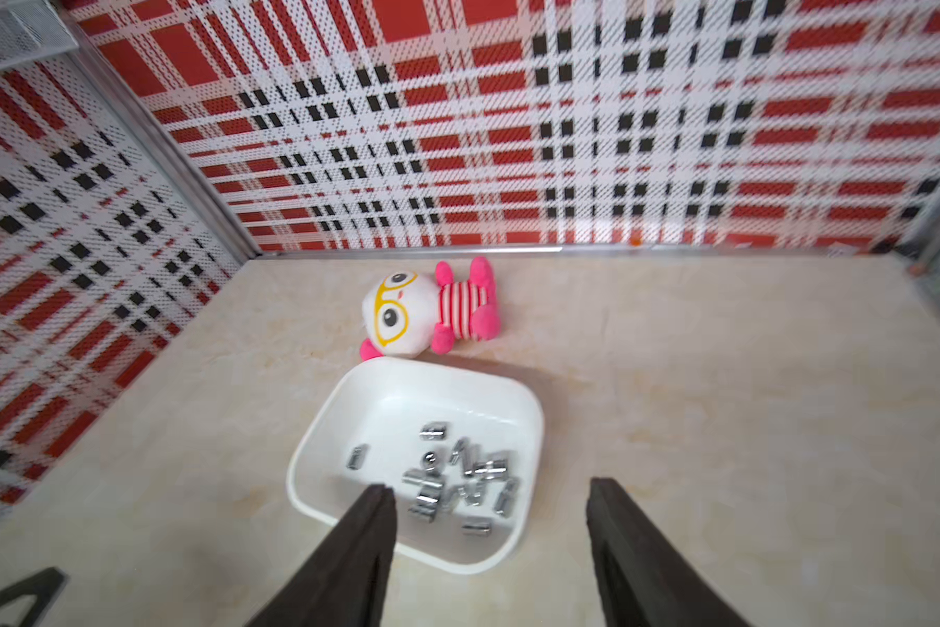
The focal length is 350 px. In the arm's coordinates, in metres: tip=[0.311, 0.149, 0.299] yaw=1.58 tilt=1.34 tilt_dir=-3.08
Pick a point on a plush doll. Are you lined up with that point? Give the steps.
Plush doll: pixel (419, 312)
Going straight down, the gripper lands: below the picture
Gap right in the picture ≈ -0.129 m
Gap up in the picture ≈ 0.310 m
Picture right, in the arm's axes = (cos(yaw), sin(yaw)) = (cos(1.58), sin(1.58)) = (-0.009, 1.000)
Picture up, in the arm's axes = (-sin(yaw), cos(yaw)) = (-1.000, -0.009)
Move = gap right × picture right + gap up × picture up = -0.129 × (-0.009, 1.000) + 0.310 × (-1.000, -0.009) = (-0.309, -0.132) m
Goal = tip + move = (0.311, 0.149) + (-0.309, -0.132) = (0.002, 0.017) m
Length of the move = √((-0.309)² + (-0.132)²) = 0.336 m
Lined up (within 0.02 m)? 0.336 ≥ 0.02, so no
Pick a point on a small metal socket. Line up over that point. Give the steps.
Small metal socket: pixel (433, 432)
Going straight down, the gripper lands: below the picture
Gap right in the picture ≈ -0.114 m
Gap up in the picture ≈ 0.187 m
Picture right, in the arm's axes = (cos(yaw), sin(yaw)) = (cos(1.58), sin(1.58)) = (-0.009, 1.000)
Picture up, in the arm's axes = (-sin(yaw), cos(yaw)) = (-1.000, -0.009)
Move = gap right × picture right + gap up × picture up = -0.114 × (-0.009, 1.000) + 0.187 × (-1.000, -0.009) = (-0.186, -0.116) m
Goal = tip + move = (0.311, 0.149) + (-0.186, -0.116) = (0.125, 0.033) m
Length of the move = √((-0.186)² + (-0.116)²) = 0.219 m
Already lined up (within 0.02 m)? 0.219 ≥ 0.02, so no
